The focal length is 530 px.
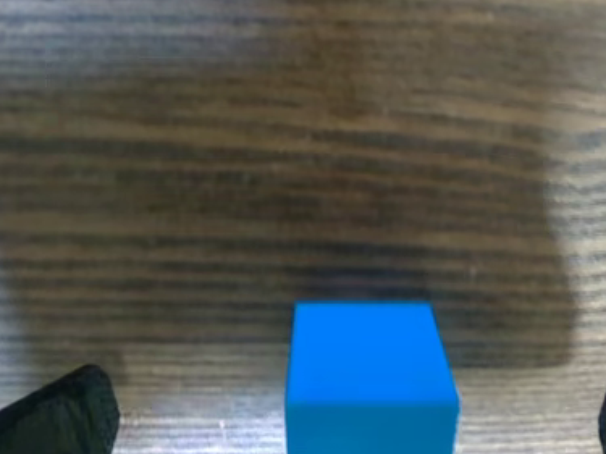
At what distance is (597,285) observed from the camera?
94 mm

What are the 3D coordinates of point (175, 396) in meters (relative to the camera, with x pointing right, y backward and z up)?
(-0.025, -0.108, -0.034)

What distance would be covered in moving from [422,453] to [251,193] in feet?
0.16

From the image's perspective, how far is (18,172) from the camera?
0.296 feet

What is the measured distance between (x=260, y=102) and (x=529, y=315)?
0.06 m

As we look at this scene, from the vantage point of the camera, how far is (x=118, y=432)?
10.5 centimetres

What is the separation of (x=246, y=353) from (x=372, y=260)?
1.22 inches

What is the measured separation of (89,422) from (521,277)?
0.261 ft

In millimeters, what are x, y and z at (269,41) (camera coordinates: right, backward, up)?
(-5, -80, 28)

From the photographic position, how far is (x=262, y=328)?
3.96 inches

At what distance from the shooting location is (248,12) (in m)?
0.08

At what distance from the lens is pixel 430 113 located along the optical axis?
0.275 ft

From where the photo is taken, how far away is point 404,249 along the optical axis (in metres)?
0.09

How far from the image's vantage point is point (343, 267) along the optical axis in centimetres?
9.5

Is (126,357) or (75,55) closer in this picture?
(75,55)

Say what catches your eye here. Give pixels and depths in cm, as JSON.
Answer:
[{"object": "blue cube", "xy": [370, 403], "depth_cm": 7.4}]
